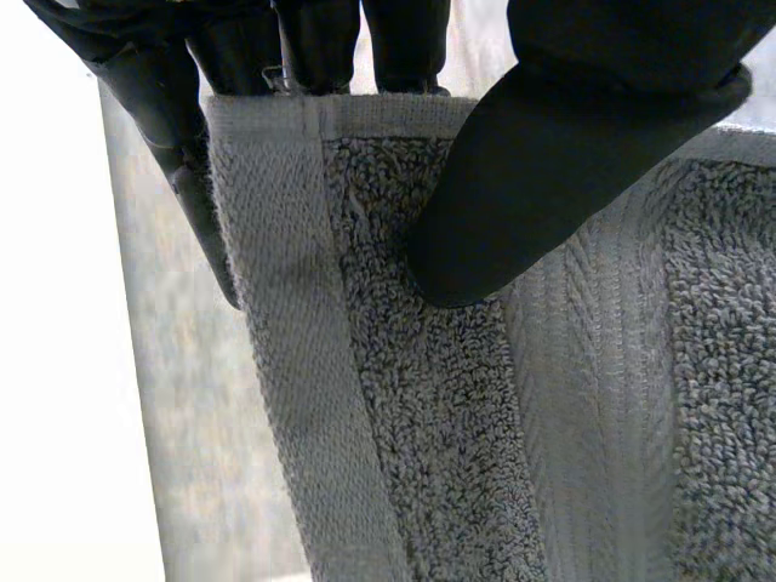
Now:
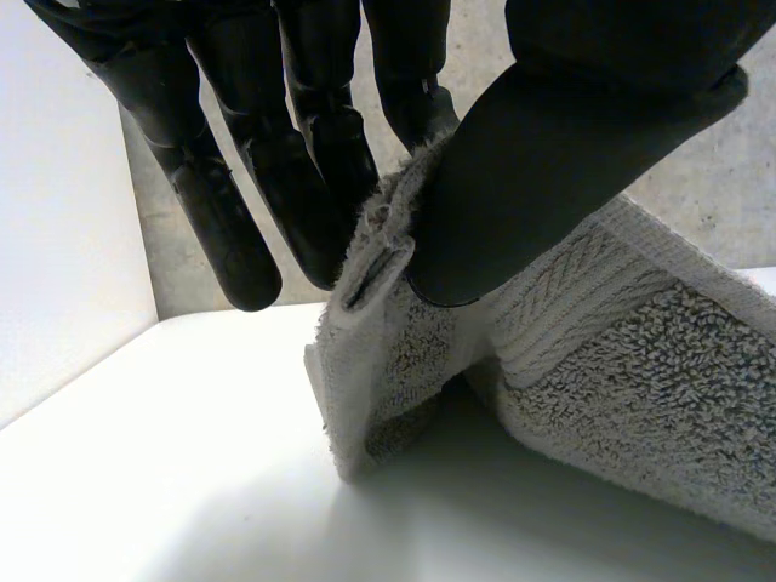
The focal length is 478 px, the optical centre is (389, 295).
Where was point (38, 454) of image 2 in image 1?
out of view
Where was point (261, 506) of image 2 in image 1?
out of view
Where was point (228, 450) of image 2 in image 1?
out of view
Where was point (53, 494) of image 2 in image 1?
out of view
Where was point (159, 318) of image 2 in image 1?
out of view
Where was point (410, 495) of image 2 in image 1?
out of view
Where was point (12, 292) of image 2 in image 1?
out of view
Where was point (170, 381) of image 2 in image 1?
out of view
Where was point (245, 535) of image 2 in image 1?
out of view
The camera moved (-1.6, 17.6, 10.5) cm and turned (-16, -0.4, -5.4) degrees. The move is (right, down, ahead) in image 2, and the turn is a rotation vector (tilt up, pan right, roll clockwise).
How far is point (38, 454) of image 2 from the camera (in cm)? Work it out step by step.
Same point in image 1: out of view, so can't triangulate
Depth ≈ 32.1 cm
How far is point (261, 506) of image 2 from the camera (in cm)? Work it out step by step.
Same point in image 1: out of view, so can't triangulate
Depth ≈ 25.2 cm
